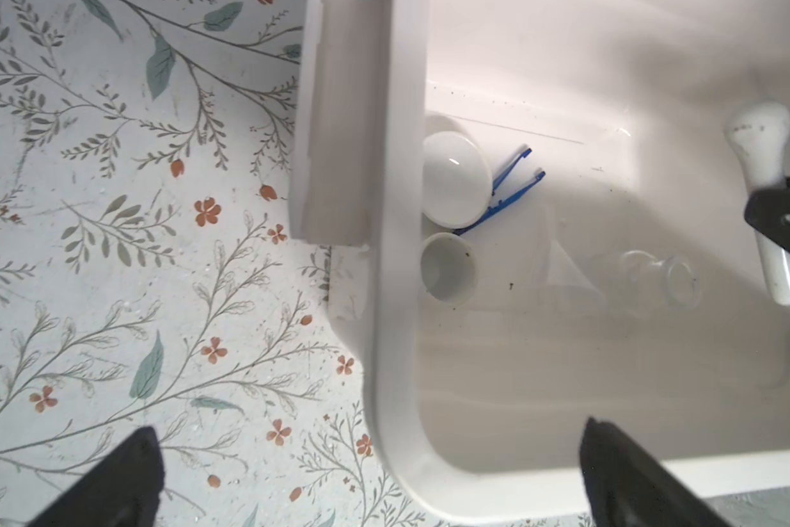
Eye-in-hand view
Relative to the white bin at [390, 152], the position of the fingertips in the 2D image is lower.
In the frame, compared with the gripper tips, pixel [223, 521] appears lower.
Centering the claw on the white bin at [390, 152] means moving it 0.7cm right and 4.3cm up.
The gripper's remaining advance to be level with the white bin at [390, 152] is 5.9cm.
